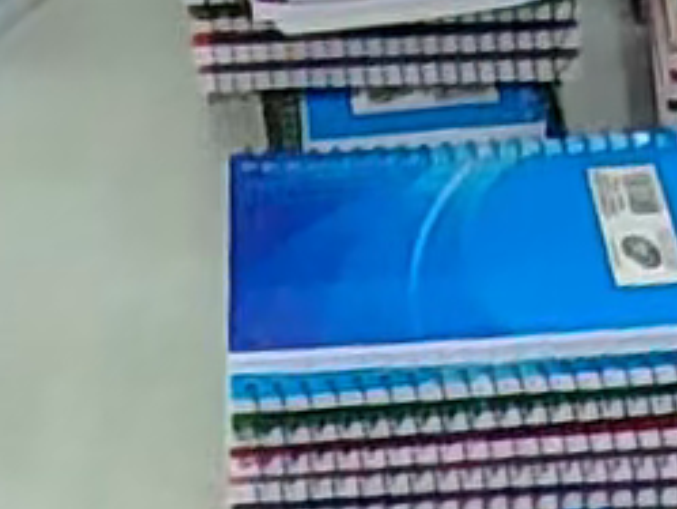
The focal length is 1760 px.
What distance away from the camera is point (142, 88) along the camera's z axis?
2.321 feet

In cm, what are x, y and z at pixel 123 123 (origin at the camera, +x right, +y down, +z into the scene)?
(-8.2, -5.1, 69.4)

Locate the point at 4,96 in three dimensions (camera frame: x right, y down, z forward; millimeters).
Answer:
(-131, -63, 714)

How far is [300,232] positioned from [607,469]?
0.099 meters

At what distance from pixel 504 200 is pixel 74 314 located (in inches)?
8.17

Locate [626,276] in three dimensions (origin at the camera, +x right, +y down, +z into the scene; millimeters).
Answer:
(73, 6, 443)

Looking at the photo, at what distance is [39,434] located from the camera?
1.902 feet

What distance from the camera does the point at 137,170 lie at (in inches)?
26.56

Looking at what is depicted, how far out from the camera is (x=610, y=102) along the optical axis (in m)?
0.709

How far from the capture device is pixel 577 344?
0.429 metres

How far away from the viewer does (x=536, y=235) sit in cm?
45.6

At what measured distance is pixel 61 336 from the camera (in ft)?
2.012

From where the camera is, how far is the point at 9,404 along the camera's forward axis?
591 millimetres

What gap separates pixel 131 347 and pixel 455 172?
17.0 cm

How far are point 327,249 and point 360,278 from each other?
1.2 centimetres

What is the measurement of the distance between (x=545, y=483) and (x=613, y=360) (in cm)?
4.2

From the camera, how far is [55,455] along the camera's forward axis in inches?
22.55

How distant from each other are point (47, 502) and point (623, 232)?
0.209 meters
